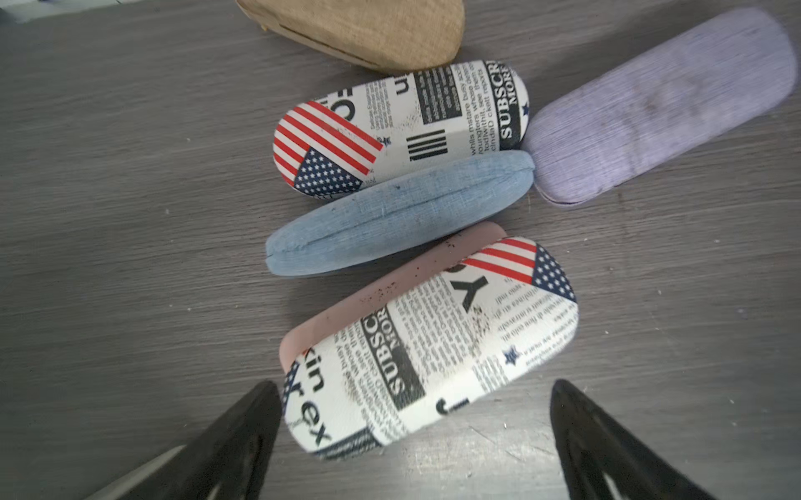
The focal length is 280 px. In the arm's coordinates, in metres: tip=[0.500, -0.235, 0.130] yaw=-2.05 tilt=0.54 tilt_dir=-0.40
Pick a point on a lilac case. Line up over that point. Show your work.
Lilac case: at (719, 73)
Spot straight below the gripper: (411, 362)
Offset right in the image ≈ 0.170 m
Offset up in the image ≈ 0.140 m
Image right, in the arm's axes = (cos(yaw), sin(yaw)) = (cos(-2.05), sin(-2.05)) = (-0.461, -0.887)
Image up, in the arm's axes = (-sin(yaw), cos(yaw)) = (0.887, -0.461)
Move = offset right * image right + offset up * image up = 0.170 * (-0.461, -0.887) + 0.140 * (0.887, -0.461) = (0.046, -0.215) m
Target = tip + move = (0.500, -0.235) + (0.046, -0.215) = (0.546, -0.450) m
Distance to move = sqrt(0.046^2 + (-0.215)^2) = 0.220 m
Lined up already (within 0.02 m)? 0.220 >= 0.02, so no
